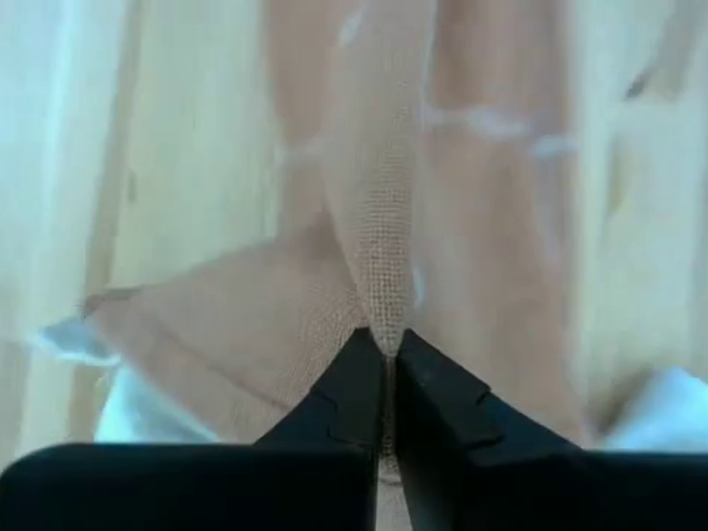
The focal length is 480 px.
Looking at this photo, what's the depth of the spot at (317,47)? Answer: 26.8 cm
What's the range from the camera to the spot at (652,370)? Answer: 24.5 cm
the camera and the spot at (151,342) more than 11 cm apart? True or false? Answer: True
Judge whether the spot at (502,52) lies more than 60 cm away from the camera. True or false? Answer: False
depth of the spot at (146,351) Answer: 25.8 cm
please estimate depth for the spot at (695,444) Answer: 23.4 cm
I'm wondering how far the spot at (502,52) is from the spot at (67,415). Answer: 31.5 cm
